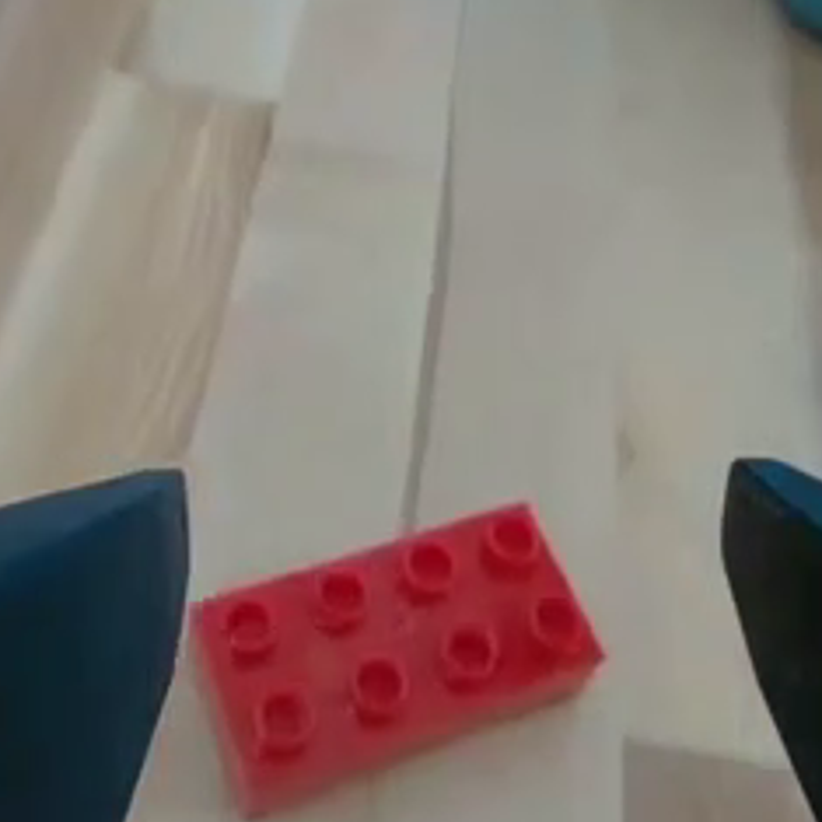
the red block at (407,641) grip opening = 3.2 centimeters
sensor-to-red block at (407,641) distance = 18.6 centimeters
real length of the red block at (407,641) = 6.3 centimeters
